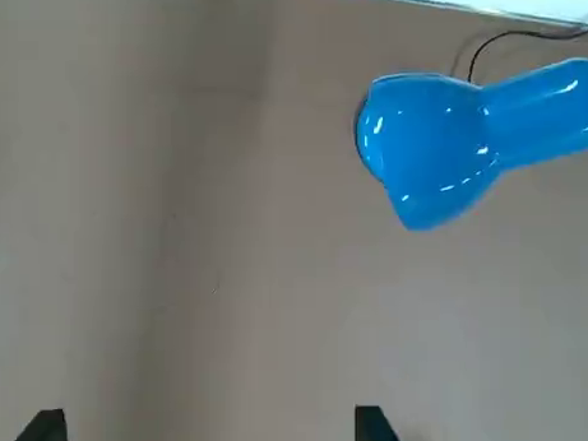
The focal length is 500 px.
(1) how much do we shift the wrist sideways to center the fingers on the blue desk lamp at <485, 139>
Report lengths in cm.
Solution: right by 15.1 centimeters
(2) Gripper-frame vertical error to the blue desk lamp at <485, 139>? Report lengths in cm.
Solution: up by 9.7 centimeters
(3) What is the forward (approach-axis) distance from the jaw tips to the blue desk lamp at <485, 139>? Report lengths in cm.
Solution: 14.7 centimeters
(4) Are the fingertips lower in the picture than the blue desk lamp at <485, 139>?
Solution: yes
